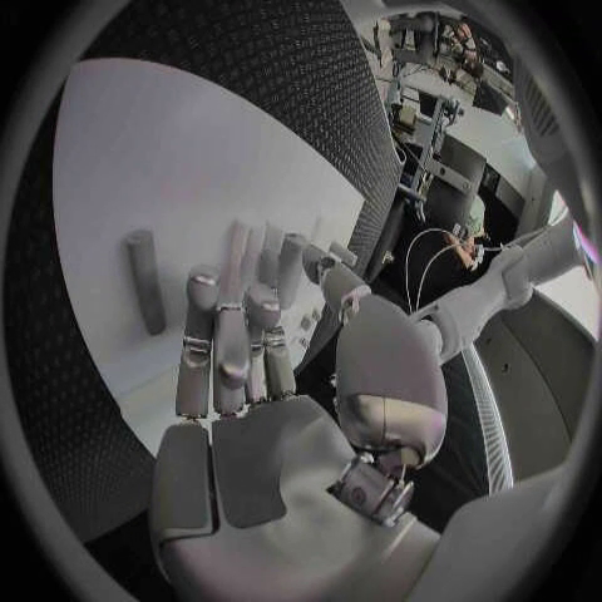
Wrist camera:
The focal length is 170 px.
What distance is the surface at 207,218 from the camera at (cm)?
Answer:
9.3cm
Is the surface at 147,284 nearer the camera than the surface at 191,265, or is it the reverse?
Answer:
The surface at 147,284
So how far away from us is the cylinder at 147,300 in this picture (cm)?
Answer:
7.0cm
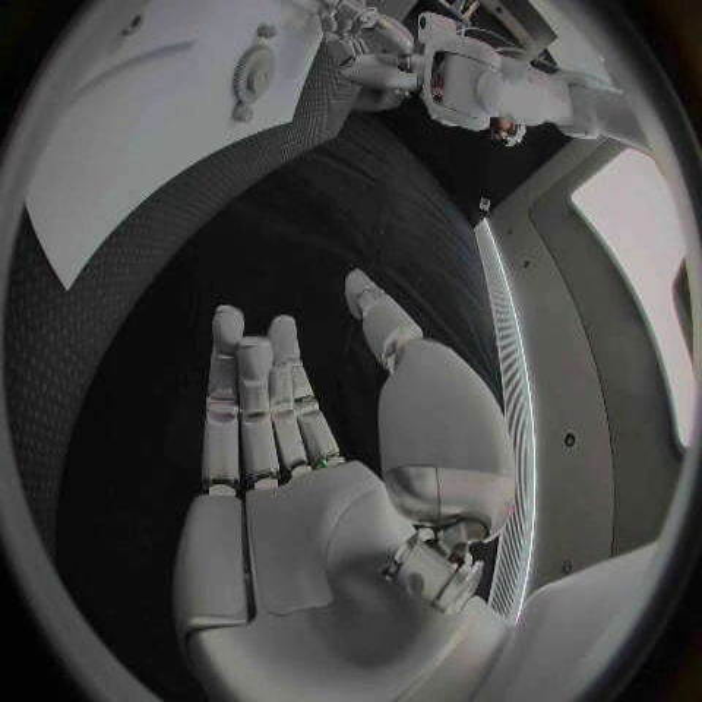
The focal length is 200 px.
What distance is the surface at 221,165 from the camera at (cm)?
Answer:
19.2cm
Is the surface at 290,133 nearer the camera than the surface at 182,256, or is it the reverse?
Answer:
The surface at 182,256
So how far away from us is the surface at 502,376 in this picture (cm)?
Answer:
155.2cm
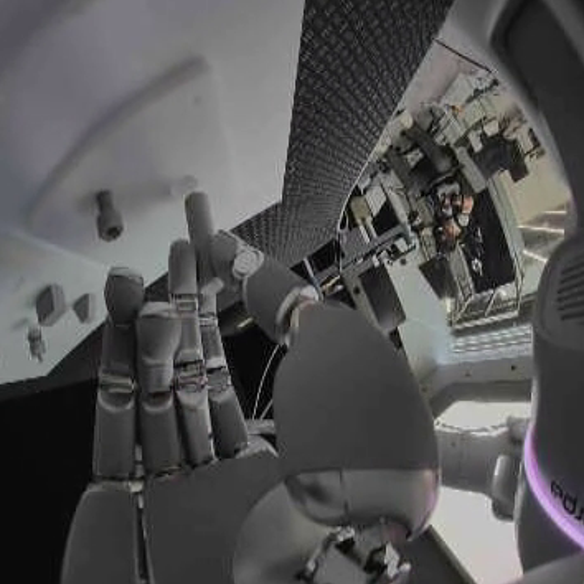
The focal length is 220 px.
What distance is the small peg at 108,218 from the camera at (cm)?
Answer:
8.3cm
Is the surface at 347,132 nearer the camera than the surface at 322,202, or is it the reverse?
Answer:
The surface at 347,132
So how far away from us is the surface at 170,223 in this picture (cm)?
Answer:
15.7cm
